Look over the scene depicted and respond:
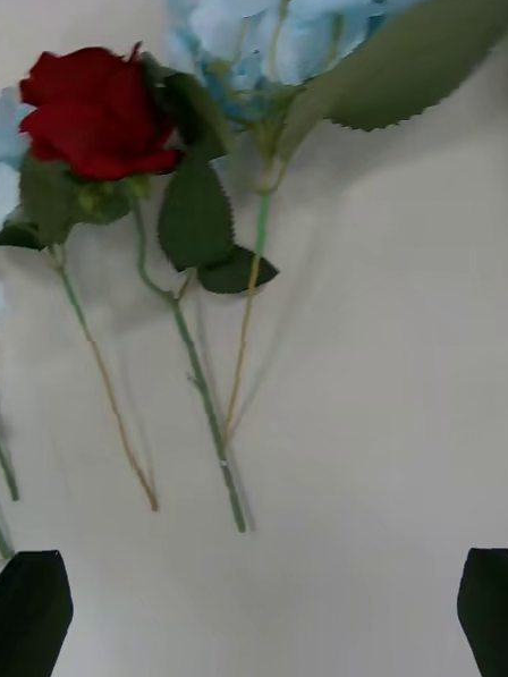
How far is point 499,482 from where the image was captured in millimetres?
223

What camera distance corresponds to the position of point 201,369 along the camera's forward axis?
310 millimetres

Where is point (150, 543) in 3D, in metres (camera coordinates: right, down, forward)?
(-0.086, 0.171, 0.368)

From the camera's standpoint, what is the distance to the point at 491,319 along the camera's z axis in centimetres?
21.4

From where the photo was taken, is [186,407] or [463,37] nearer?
[463,37]

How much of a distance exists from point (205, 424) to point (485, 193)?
0.725ft

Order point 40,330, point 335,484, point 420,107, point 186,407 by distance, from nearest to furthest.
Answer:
point 420,107 < point 335,484 < point 186,407 < point 40,330

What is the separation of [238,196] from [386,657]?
0.983ft

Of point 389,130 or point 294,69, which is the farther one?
point 389,130

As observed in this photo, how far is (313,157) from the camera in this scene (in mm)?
246

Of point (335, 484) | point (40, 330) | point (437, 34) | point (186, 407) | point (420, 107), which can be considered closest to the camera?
point (437, 34)

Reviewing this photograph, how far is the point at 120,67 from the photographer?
212 mm

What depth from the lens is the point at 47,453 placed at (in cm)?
42.3

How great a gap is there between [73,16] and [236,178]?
186 mm

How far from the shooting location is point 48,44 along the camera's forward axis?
0.34 metres

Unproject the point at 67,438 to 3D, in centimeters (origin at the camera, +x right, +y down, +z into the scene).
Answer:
(-16.9, 9.1, 40.2)

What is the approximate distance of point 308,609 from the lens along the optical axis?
296 mm

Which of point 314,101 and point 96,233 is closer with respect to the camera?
point 314,101

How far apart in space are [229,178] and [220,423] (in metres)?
0.16

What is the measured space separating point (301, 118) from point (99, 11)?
210mm

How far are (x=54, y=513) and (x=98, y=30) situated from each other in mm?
416

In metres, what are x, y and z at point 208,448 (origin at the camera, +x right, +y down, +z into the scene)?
(-0.033, 0.079, 0.318)

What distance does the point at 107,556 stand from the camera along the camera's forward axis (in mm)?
401
